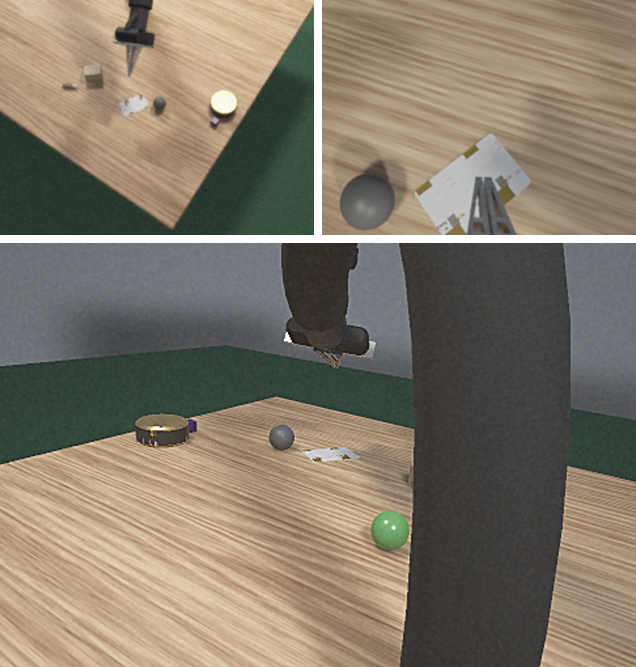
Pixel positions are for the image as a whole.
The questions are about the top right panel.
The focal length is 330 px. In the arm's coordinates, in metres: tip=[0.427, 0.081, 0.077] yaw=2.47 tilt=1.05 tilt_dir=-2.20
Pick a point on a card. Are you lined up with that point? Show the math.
Card: at (457, 186)
Going straight down, the gripper lands at: (470, 200)
Gap right in the image ≈ -0.011 m
Gap up in the image ≈ 0.010 m
Image right, in the arm's axes = (cos(yaw), sin(yaw)) = (cos(2.47), sin(2.47)) = (-0.783, 0.622)
Image up, in the arm's axes = (-sin(yaw), cos(yaw)) = (-0.622, -0.783)
Move = gap right × image right + gap up × image up = -0.011 × (-0.783, 0.622) + 0.010 × (-0.622, -0.783) = (0.002, -0.015) m
Goal = tip + move = (0.427, 0.081) + (0.002, -0.015) = (0.429, 0.066) m
Length of the move = √(0.002² + (-0.015)²) = 0.015 m
Lined up (within 0.02 m)? 0.015 < 0.02, so yes
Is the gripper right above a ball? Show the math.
Ball: at (367, 202)
Going straight down, the gripper lands at: (470, 200)
Gap right in the image ≈ -0.076 m
Gap up in the image ≈ -0.004 m
Image right, in the arm's axes = (cos(yaw), sin(yaw)) = (cos(2.47), sin(2.47)) = (-0.783, 0.622)
Image up, in the arm's axes = (-sin(yaw), cos(yaw)) = (-0.622, -0.783)
Move = gap right × image right + gap up × image up = -0.076 × (-0.783, 0.622) + (-0.004) × (-0.622, -0.783) = (0.062, -0.044) m
Goal = tip + move = (0.427, 0.081) + (0.062, -0.044) = (0.489, 0.037) m
Length of the move = √(0.062² + (-0.044)²) = 0.076 m
Lined up (within 0.02 m)? 0.076 ≥ 0.02, so no
